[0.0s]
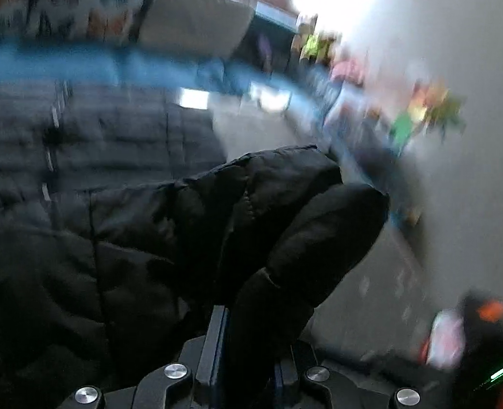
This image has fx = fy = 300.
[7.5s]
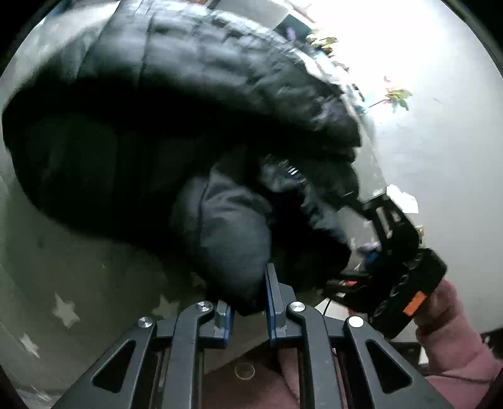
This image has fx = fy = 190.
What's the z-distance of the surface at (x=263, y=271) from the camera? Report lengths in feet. about 0.3 ft
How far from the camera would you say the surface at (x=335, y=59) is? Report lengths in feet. about 4.0 ft
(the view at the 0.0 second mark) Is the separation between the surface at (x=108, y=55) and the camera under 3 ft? no
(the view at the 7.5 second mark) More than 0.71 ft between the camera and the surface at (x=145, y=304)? no
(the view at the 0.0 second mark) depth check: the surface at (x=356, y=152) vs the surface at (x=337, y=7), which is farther the surface at (x=337, y=7)
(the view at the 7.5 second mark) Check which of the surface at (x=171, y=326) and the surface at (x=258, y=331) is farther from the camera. the surface at (x=258, y=331)
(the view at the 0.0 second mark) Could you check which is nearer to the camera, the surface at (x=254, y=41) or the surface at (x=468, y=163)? the surface at (x=468, y=163)
